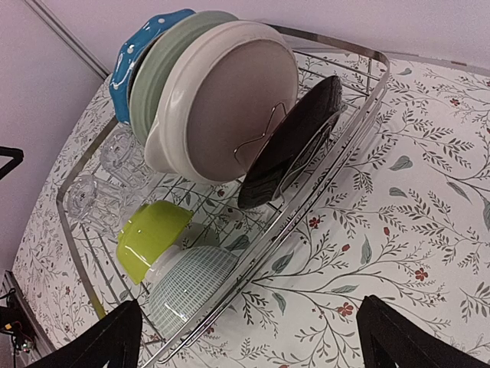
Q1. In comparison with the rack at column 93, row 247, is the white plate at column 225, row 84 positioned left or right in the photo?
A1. right

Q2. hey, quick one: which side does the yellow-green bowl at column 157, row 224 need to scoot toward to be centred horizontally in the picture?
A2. right

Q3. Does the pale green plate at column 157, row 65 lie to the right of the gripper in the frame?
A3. no

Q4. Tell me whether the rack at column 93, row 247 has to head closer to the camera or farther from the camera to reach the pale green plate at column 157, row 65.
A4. closer

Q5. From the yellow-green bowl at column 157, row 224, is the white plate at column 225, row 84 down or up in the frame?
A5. up

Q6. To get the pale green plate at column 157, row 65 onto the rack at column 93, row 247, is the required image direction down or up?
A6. down

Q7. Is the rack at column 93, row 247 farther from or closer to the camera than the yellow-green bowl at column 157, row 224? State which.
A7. farther

